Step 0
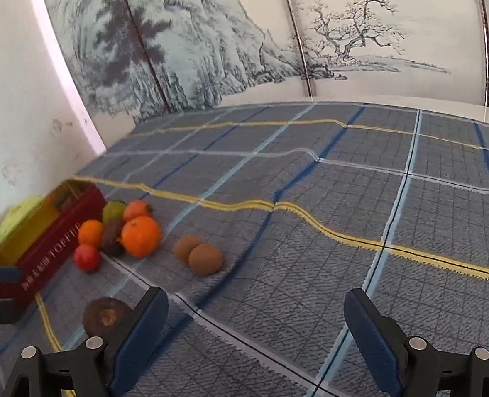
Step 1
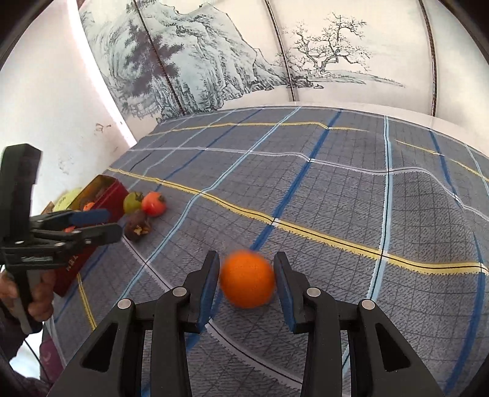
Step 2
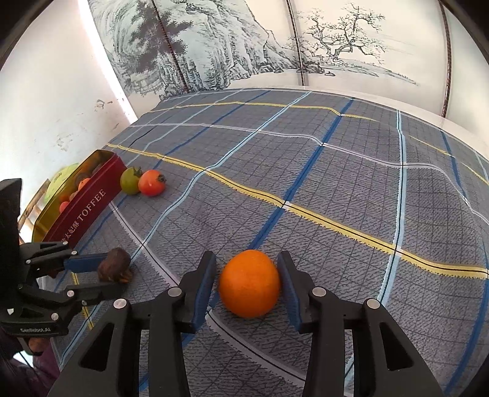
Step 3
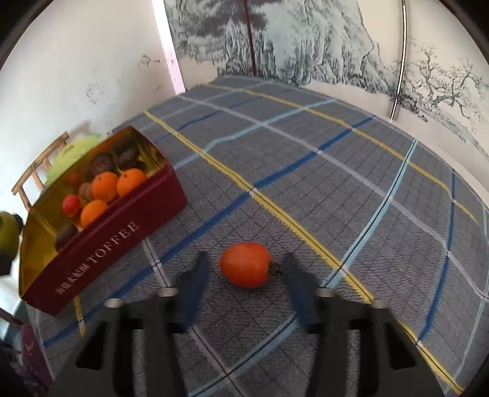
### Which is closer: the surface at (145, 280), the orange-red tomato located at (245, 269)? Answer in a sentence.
The closer one is the orange-red tomato located at (245, 269).

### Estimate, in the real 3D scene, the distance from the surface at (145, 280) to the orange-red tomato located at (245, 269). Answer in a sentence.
I get 89 millimetres.

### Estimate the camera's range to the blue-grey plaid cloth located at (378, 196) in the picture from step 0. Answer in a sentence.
That's 211 millimetres.

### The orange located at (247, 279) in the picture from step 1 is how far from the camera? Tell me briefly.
Depth: 102 millimetres.

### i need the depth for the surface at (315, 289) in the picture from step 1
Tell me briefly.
Around 79 millimetres.

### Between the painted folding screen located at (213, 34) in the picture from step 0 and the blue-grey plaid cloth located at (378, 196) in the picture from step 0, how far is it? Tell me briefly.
Estimated: 676 millimetres.

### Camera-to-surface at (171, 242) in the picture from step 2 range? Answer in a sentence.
It's roughly 162 millimetres from the lens.

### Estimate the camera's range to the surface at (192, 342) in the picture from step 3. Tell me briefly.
101 millimetres, roughly.

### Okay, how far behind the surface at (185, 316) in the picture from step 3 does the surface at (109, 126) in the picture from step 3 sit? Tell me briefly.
Close to 673 millimetres.

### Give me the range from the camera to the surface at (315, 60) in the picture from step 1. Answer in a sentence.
I'd estimate 418 millimetres.

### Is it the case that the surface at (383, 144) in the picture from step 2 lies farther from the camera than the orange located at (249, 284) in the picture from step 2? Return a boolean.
True

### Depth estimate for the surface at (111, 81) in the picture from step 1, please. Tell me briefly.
693 millimetres or so.

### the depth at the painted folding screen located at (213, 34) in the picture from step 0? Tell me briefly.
635 millimetres, roughly.

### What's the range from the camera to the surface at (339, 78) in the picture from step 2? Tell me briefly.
Approximately 428 millimetres.

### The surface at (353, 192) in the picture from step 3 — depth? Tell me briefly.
Maybe 170 millimetres.

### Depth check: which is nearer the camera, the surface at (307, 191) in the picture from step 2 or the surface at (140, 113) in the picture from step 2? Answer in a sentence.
The nearer one is the surface at (307, 191) in the picture from step 2.

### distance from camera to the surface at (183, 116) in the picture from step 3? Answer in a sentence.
The surface at (183, 116) in the picture from step 3 sits about 339 millimetres away.

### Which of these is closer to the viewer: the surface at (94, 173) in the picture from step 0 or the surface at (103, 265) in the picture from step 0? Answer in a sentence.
I'd say the surface at (103, 265) in the picture from step 0.

